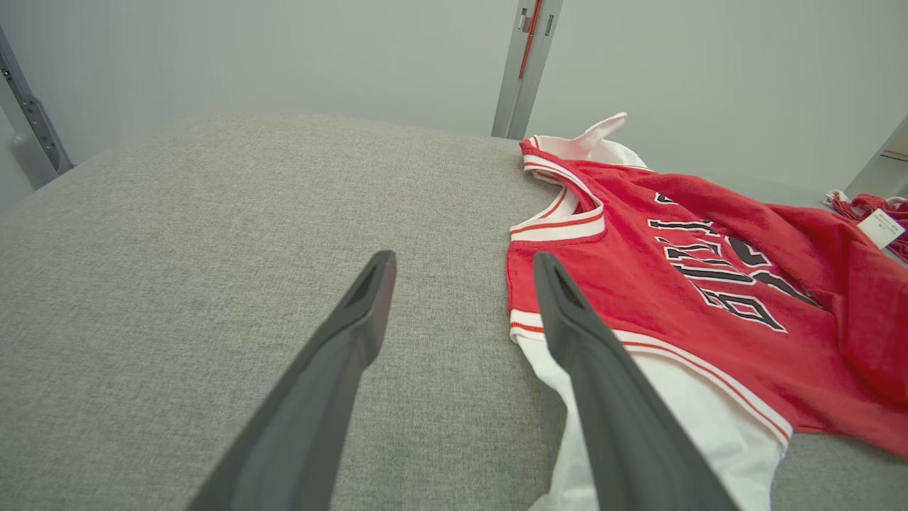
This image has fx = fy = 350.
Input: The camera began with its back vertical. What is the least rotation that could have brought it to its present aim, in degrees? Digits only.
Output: 45
